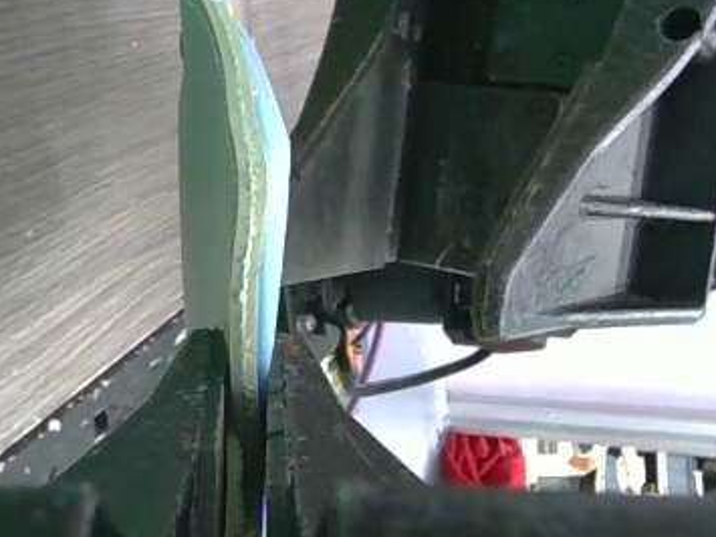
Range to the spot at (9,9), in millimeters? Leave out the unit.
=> 244
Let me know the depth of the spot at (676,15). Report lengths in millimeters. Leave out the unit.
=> 188
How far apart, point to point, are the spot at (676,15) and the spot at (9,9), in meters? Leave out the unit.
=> 0.179
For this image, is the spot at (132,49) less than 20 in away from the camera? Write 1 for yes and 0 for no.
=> 1
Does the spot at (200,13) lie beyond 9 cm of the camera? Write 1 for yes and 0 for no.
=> 1
